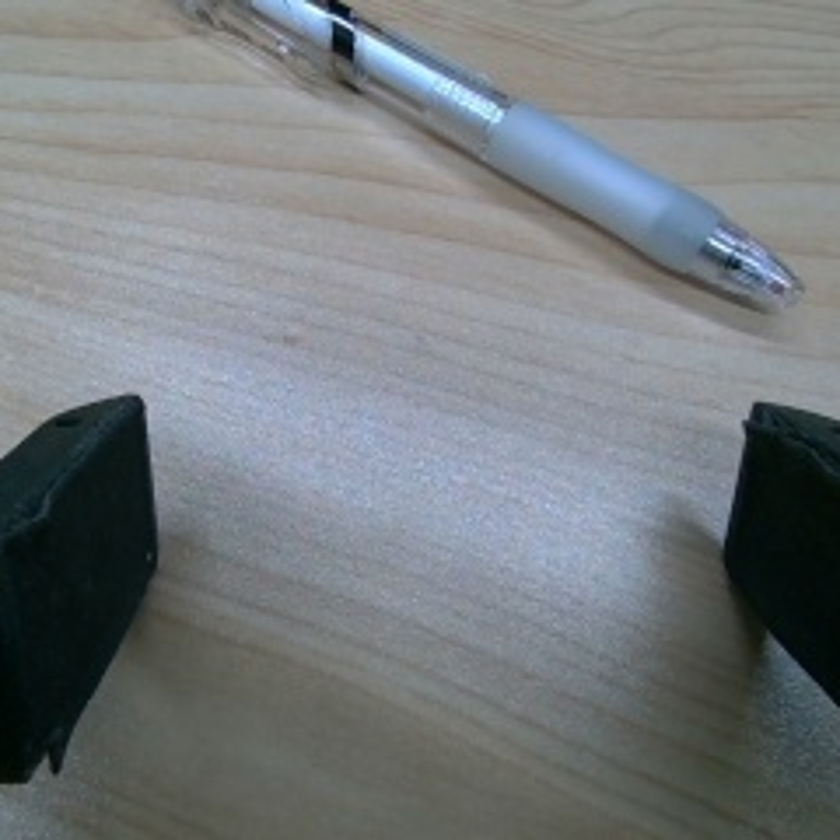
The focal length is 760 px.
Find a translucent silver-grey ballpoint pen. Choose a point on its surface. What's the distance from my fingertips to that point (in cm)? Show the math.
Where the fingertips would meet: pixel (440, 464), depth ≈ 11.2 cm
Translucent silver-grey ballpoint pen: pixel (516, 148), depth ≈ 12.8 cm
Ahead = object depth - fingertip depth = 12.8 - 11.2 = 1.6 cm
Right of the fingertips ≈ 1.4 cm
Down from the fingertips ≈ -5.2 cm
Distance = sqrt(ahead^2 + right^2 + down^2) = sqrt(1.6^2 + 1.4^2 + (-5.2)^2) = 5.6 cm
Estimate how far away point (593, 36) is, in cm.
15.3
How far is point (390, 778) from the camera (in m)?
0.090
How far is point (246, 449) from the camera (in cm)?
11.0
